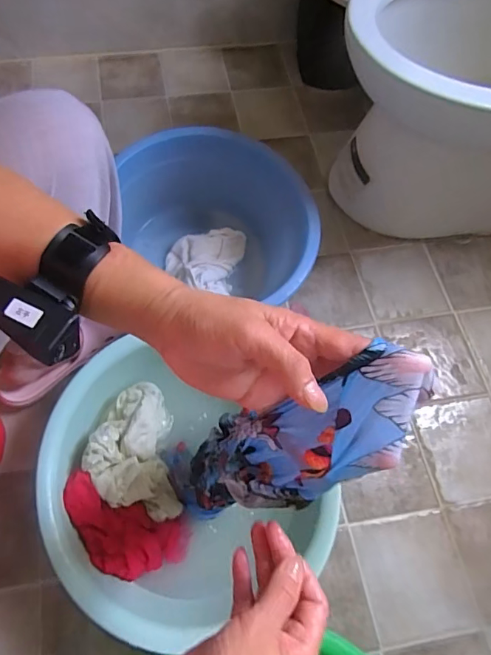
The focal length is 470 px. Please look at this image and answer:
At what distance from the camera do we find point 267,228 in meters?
0.94

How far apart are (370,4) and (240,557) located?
718 millimetres

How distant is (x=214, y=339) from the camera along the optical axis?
0.28 metres

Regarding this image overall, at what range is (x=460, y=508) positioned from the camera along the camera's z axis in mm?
811

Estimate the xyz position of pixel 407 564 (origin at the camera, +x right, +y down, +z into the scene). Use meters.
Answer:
(0.226, 0.334, 0.771)

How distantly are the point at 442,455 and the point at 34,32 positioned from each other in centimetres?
120.0

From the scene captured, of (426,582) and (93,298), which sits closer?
(93,298)

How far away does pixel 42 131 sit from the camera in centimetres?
33.5

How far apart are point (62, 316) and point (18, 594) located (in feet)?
1.86

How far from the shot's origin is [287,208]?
91.3 centimetres

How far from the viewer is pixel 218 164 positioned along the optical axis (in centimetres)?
84.5

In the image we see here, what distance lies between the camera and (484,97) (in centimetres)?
59.2

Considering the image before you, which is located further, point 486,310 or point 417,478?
point 486,310

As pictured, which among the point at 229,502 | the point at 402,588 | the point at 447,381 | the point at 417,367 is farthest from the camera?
the point at 447,381

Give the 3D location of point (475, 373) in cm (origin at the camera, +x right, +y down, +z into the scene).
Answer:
(39.4, 6.8, 89.5)

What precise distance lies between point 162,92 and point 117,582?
3.152 ft

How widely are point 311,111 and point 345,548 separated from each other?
86.8 centimetres

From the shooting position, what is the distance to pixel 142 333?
0.994ft

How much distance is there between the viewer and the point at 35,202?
29.7 centimetres

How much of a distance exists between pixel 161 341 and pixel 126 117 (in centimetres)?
87.4

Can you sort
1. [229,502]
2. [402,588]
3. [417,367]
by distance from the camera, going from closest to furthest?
[417,367] < [229,502] < [402,588]

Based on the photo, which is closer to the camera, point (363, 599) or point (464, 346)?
point (363, 599)

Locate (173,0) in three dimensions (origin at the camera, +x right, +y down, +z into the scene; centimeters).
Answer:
(-16.7, -75.7, 96.6)
